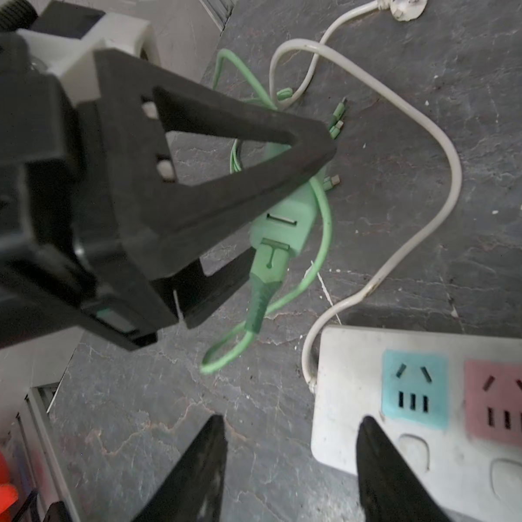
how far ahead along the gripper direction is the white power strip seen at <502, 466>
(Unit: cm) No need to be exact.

Estimated 2 centimeters.

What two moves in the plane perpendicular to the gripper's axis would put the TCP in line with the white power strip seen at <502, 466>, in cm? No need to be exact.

Move the gripper 10 centimeters to the right and 5 centimeters down.

